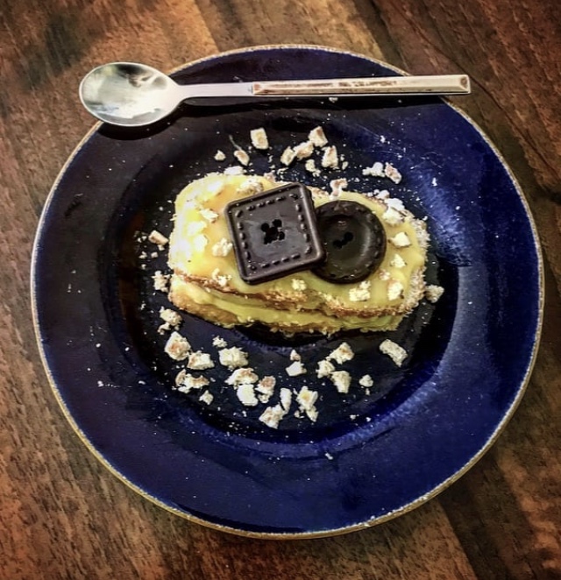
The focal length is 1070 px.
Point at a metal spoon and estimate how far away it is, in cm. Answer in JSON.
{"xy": [164, 94], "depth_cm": 43.2}
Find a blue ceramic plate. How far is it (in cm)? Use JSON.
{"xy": [348, 428], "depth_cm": 42.8}
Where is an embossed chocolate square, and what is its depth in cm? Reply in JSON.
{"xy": [274, 233], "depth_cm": 40.7}
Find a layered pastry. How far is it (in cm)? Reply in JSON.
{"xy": [294, 289], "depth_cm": 41.9}
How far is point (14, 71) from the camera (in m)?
0.455
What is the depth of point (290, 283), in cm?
42.0
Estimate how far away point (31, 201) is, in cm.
45.0
